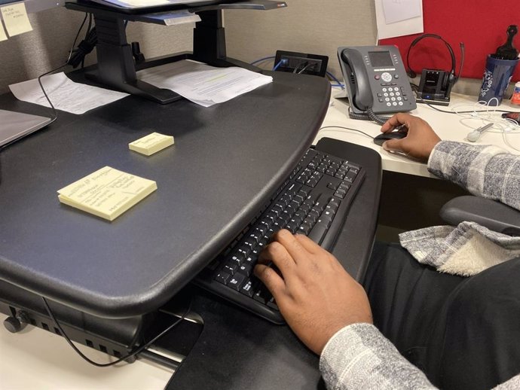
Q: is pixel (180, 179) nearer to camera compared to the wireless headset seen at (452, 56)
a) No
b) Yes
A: b)
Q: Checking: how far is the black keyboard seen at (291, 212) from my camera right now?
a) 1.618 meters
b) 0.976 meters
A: b)
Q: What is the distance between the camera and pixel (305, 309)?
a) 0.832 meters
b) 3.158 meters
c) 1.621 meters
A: a)
